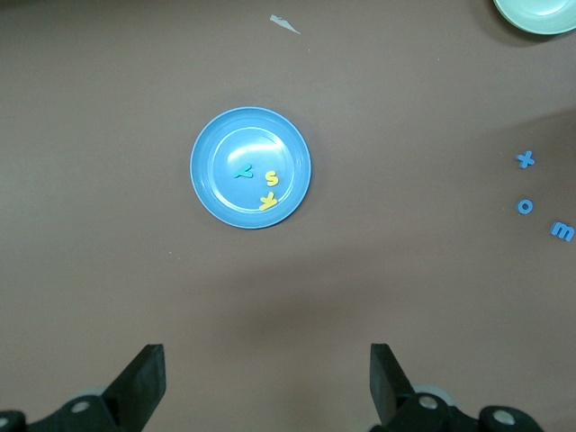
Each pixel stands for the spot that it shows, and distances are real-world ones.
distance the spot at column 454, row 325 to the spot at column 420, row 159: 30.5 cm.
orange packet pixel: Not in this picture.
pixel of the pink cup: Not in frame.
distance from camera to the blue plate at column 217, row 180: 59.1 cm.
